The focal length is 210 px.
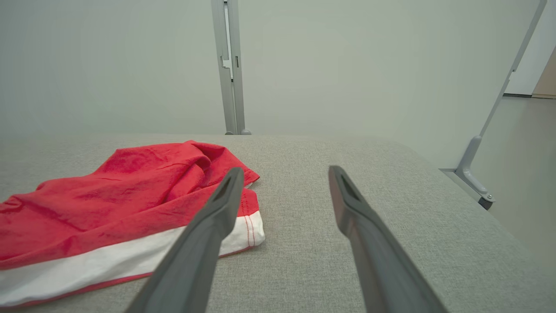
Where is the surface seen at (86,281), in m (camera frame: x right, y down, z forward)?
(-0.164, 0.108, 0.176)

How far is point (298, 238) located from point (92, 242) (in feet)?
0.661

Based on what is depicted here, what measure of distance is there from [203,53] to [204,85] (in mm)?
87

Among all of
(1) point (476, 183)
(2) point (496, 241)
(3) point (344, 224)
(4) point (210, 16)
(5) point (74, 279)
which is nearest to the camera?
(3) point (344, 224)

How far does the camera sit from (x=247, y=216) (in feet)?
0.753

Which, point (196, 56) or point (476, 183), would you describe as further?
point (476, 183)

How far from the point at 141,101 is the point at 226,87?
0.917 feet

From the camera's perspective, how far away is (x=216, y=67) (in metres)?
0.602

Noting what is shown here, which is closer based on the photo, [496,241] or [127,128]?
[496,241]

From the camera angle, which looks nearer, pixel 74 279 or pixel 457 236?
pixel 74 279

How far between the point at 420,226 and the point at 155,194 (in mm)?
316

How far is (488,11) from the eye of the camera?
21.21 inches

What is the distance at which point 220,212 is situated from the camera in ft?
0.269

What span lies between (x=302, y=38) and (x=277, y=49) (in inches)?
2.76

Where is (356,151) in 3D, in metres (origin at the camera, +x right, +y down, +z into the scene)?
(0.157, -0.007, 0.420)

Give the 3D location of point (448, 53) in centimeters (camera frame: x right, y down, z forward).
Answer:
(49.5, -29.4, 59.8)

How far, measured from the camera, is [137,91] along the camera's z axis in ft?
2.135

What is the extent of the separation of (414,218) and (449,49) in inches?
23.26

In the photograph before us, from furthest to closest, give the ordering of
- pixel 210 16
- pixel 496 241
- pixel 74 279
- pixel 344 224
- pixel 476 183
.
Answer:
pixel 476 183, pixel 210 16, pixel 496 241, pixel 74 279, pixel 344 224

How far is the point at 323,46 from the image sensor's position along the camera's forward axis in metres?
0.568

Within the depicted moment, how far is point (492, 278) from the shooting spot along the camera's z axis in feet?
0.678

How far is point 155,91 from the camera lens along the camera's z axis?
0.647 m

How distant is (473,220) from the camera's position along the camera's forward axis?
0.277m
